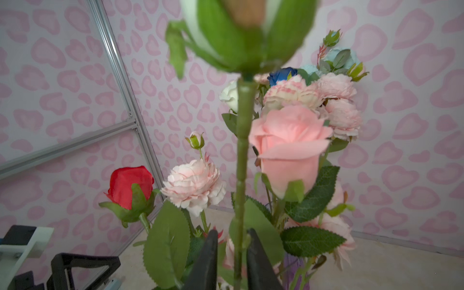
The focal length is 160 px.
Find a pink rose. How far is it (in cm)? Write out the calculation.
Pixel: (289, 134)
Edges: (280, 110), (312, 186)
Size in pixels = √((312 - 280)² + (186 - 110)²) = 82 px
Physical size ≈ 5.2 cm
Depth = focal length · physical size / size in pixels = 160 · 5.2 / 82 = 10.1 cm
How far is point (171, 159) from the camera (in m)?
0.75
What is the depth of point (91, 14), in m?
0.57
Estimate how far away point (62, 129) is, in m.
0.51
